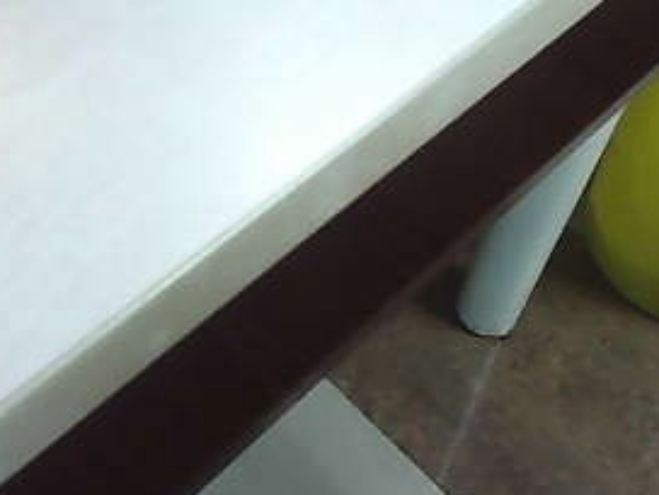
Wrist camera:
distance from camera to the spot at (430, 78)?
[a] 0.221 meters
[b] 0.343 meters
a
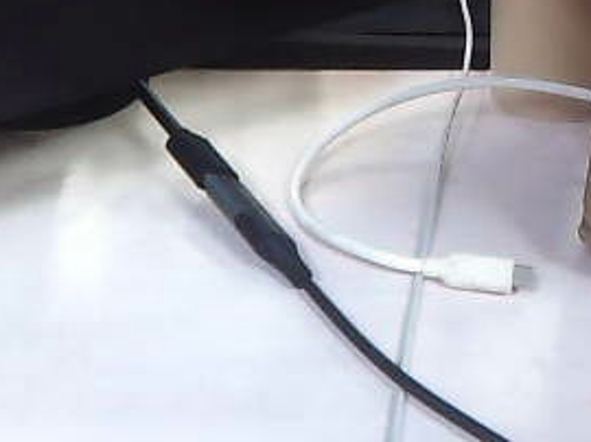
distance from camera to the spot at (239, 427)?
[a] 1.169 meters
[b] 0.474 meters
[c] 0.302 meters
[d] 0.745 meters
c
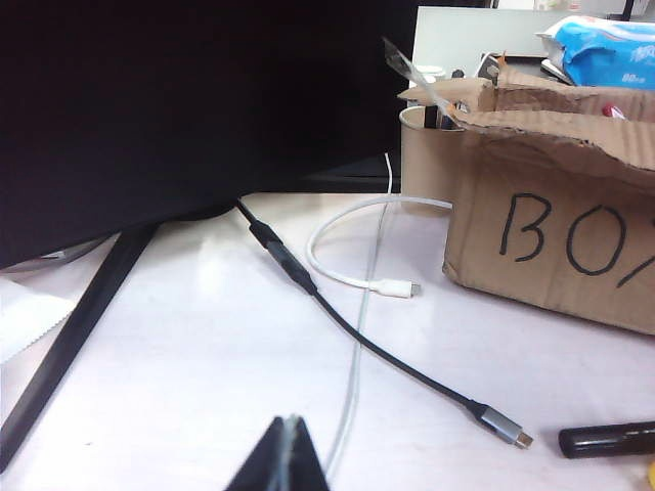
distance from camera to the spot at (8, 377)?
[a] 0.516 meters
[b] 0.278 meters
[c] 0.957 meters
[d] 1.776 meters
b
